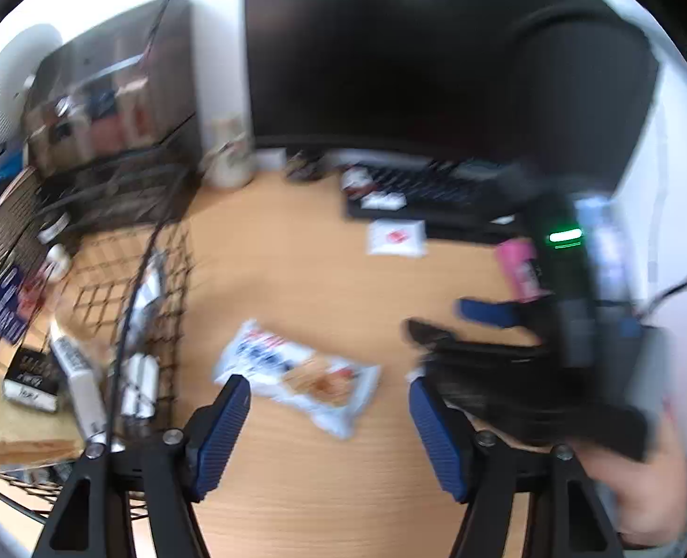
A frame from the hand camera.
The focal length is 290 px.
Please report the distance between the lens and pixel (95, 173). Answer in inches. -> 10.2
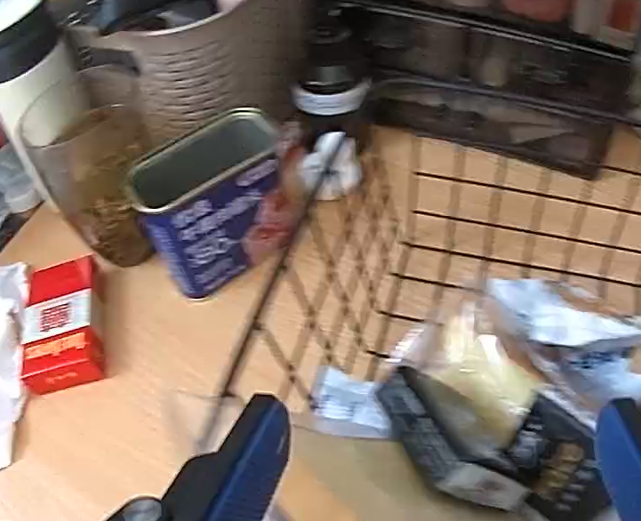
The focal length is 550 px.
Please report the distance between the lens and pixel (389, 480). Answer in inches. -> 6.8
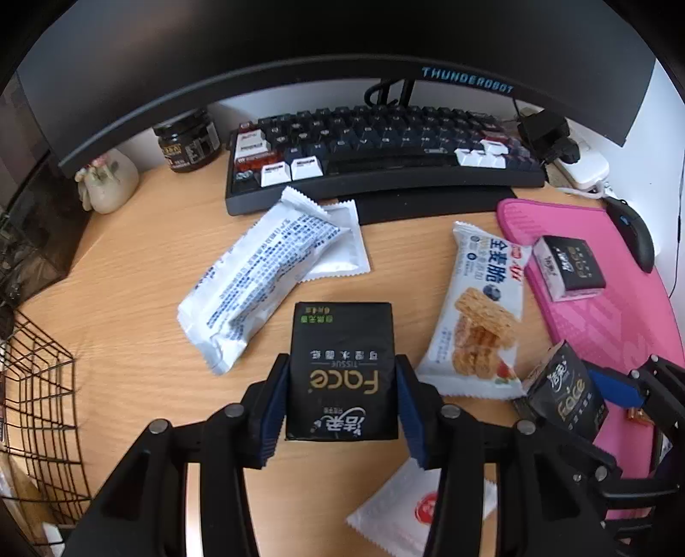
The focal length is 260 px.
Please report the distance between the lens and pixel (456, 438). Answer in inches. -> 2.5
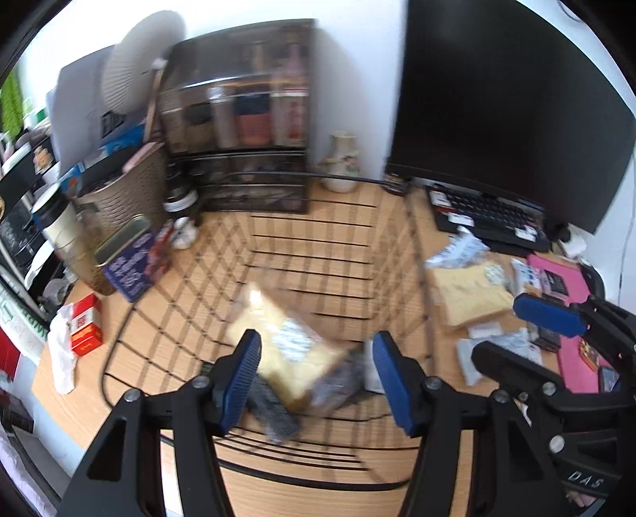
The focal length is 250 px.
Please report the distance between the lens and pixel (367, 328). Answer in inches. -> 10.6
